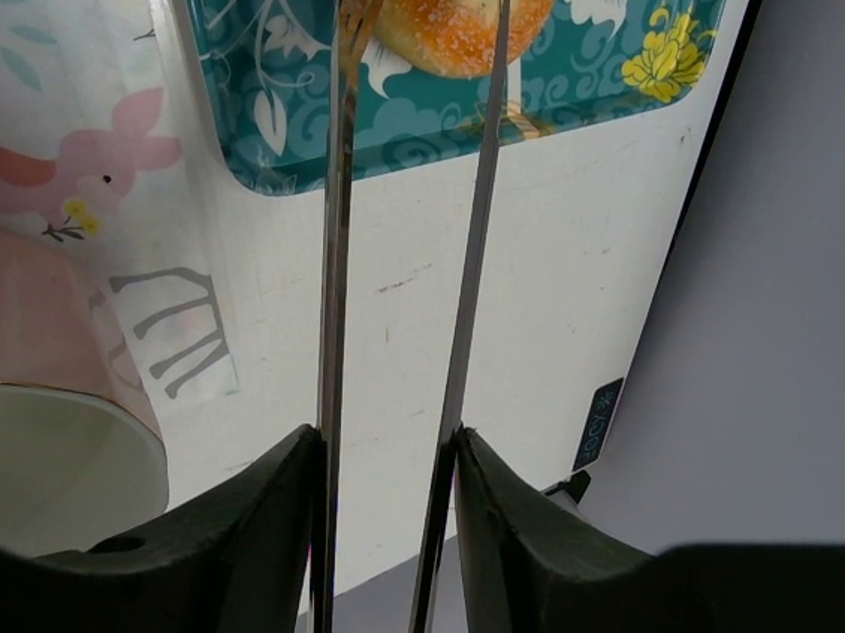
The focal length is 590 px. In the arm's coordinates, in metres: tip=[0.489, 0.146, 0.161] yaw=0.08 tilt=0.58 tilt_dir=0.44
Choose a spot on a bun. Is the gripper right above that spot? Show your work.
Bun: at (444, 24)
Spot straight below the gripper: (215, 208)
Gap right in the picture ≈ 0.084 m
Gap up in the picture ≈ 0.066 m
Picture right, in the arm's axes = (cos(yaw), sin(yaw)) = (cos(0.08), sin(0.08)) = (0.997, 0.080)
Picture up, in the arm's axes = (-sin(yaw), cos(yaw)) = (-0.080, 0.997)
Move = gap right × picture right + gap up × picture up = 0.084 × (0.997, 0.080) + 0.066 × (-0.080, 0.997) = (0.078, 0.073) m
New position = tip + move = (0.489, 0.146) + (0.078, 0.073) = (0.567, 0.219) m
Distance to move = √(0.078² + 0.073²) = 0.107 m
Lined up (within 0.02 m)? 0.107 ≥ 0.02, so no
